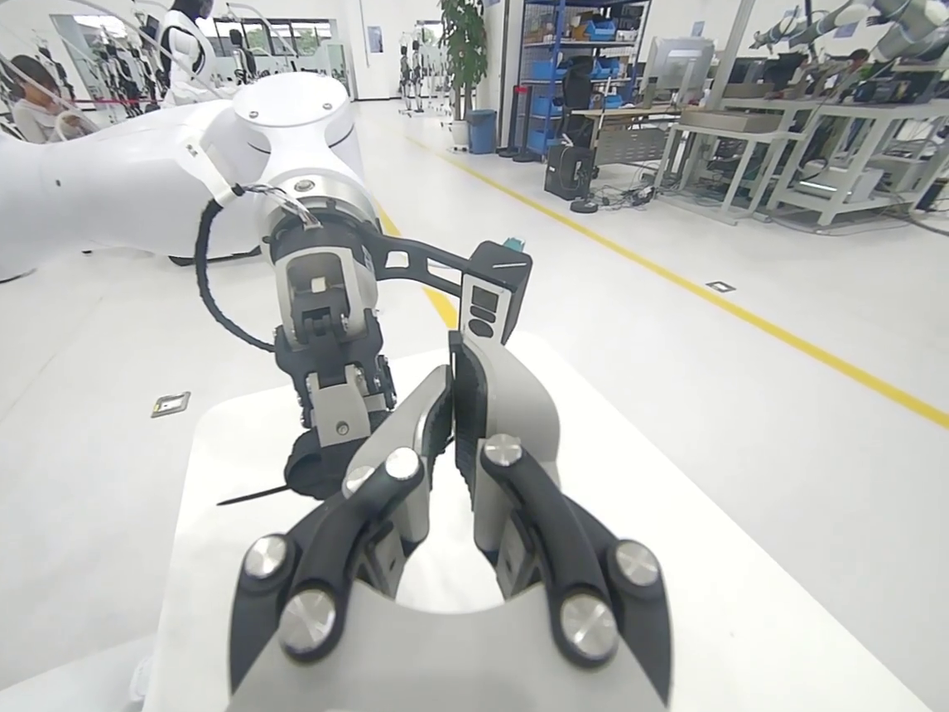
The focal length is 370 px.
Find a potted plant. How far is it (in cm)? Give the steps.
Location: (461, 2)
Edges: (447, 61), (487, 58)
Size in the image = sqrt((487 - 447)^2 + (61 - 58)^2) = 40 px
True size: about 54.2 cm
Distance = focal length * true size / size in the image = 370 * 54.2 / 40 = 501.4 cm
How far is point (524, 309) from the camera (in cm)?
210.9
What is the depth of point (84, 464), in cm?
132.9
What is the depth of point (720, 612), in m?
0.36
